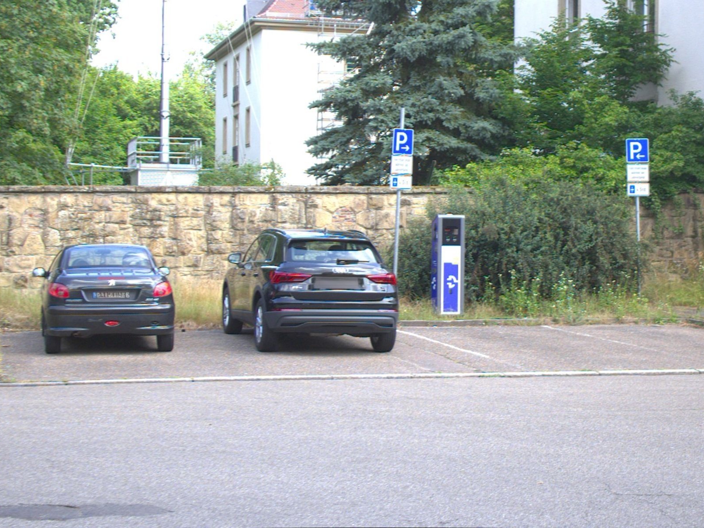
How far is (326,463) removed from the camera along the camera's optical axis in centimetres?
940

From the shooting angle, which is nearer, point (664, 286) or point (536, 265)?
point (536, 265)

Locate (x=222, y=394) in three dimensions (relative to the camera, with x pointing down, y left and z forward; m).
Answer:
(1.23, 1.23, 14.39)

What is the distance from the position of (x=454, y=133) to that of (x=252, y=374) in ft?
43.2

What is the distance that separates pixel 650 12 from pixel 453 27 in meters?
4.69

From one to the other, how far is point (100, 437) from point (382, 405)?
3.14 metres

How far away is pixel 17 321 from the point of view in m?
22.6

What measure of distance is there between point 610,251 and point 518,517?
18.4m

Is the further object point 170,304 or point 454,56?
point 454,56

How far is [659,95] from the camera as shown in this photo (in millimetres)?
32519

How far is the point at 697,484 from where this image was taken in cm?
873

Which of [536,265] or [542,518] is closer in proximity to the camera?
[542,518]

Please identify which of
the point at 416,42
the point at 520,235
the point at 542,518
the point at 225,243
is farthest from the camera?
the point at 416,42

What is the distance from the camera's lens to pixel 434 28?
1156 inches

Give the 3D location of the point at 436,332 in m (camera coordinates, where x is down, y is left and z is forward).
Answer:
(1.00, -1.24, 22.24)

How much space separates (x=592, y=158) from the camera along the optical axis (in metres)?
28.3

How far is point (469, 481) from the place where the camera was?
8772 mm

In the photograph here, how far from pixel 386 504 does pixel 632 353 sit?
11928 mm

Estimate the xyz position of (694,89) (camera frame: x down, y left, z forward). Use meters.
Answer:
(-3.68, -7.30, 32.04)

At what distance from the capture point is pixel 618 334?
876 inches

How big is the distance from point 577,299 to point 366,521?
58.2 ft

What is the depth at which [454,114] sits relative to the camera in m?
29.3

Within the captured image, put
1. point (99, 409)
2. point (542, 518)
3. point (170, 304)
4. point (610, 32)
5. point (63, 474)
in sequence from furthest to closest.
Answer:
1. point (610, 32)
2. point (170, 304)
3. point (99, 409)
4. point (63, 474)
5. point (542, 518)
